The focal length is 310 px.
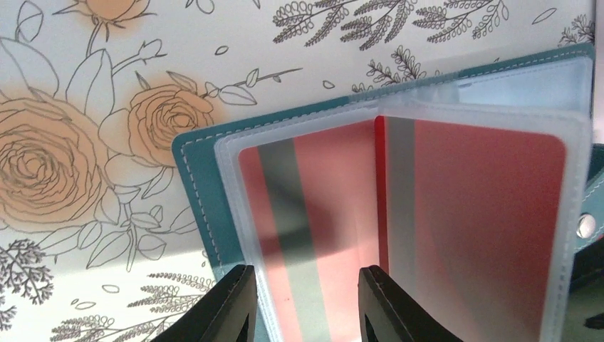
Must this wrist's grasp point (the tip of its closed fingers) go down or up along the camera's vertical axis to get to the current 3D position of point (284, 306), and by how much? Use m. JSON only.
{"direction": "down", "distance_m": 0.018}

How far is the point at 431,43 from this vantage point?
0.355ft

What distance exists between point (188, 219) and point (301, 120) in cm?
5.1

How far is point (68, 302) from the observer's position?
104mm

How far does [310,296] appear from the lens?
120 mm

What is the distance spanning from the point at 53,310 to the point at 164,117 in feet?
0.251

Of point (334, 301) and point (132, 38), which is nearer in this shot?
point (132, 38)

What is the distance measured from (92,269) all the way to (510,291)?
0.123 m

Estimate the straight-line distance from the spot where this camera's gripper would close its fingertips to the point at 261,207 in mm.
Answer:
29

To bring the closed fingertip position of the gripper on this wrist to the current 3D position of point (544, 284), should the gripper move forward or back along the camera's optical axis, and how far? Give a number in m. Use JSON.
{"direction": "back", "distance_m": 0.032}

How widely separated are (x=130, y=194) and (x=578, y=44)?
176 millimetres

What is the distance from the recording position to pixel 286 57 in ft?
0.326

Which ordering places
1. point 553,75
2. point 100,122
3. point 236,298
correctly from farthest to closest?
point 553,75 → point 100,122 → point 236,298

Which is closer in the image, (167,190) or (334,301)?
(167,190)

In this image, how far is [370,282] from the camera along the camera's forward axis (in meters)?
0.080

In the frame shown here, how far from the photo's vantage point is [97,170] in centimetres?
9.6

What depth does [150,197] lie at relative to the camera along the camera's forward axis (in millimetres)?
101

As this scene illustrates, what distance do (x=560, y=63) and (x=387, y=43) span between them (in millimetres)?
75

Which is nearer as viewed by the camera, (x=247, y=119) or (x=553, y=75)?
(x=247, y=119)

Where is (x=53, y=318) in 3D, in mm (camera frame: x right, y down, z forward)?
(-85, 51, 104)

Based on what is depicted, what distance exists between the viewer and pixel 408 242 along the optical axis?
10.0cm

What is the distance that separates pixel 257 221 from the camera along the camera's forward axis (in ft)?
0.351

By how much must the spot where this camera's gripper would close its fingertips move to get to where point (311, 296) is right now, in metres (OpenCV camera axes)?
(0.001, 0.015, 0.025)

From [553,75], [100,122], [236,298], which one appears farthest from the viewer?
[553,75]

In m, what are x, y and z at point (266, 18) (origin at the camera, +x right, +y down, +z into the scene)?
(-0.011, -0.047, 0.095)

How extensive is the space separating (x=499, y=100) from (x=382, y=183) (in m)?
0.059

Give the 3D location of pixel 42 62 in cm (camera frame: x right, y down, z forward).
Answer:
(-7.3, -3.0, 8.6)
